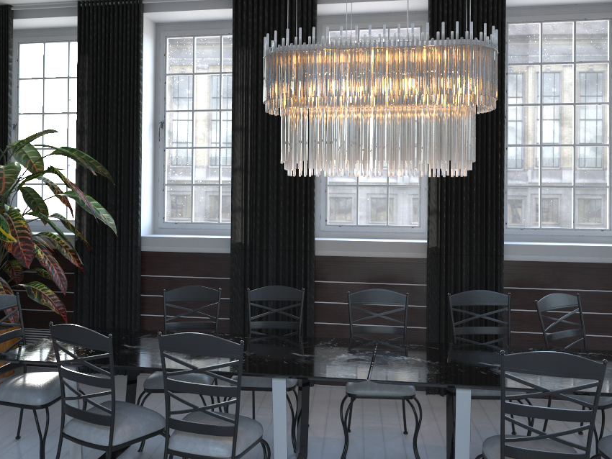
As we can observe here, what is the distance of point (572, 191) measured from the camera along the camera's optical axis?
5318mm

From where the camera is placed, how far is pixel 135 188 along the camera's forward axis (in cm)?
556

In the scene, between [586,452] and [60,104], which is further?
[60,104]

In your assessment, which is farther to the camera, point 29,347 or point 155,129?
point 155,129

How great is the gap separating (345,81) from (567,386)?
182cm

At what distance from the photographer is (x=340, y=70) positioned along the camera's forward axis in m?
3.26

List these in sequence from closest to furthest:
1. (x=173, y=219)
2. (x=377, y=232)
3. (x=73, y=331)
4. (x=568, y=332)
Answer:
(x=73, y=331) < (x=568, y=332) < (x=377, y=232) < (x=173, y=219)

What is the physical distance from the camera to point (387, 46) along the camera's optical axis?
10.5ft

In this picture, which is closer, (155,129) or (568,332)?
(568,332)

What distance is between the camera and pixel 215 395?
9.56ft

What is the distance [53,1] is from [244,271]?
2.96 m

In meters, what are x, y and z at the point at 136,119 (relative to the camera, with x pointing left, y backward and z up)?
(1.49, -5.53, 0.96)

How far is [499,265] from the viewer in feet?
16.5

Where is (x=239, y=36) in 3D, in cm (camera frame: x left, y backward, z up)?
(56, -532, 164)

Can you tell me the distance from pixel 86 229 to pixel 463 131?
3.67 m

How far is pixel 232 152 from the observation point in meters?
5.38

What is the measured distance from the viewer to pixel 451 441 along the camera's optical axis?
3.74 meters

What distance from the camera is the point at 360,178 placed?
5.64 meters

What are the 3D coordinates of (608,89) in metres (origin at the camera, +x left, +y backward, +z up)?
(-2.50, -5.23, 1.16)

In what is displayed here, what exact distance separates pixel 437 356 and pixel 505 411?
87 cm

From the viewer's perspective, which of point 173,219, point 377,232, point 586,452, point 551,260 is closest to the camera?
point 586,452

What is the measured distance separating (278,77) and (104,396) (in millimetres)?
3063

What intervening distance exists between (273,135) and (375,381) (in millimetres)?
2780
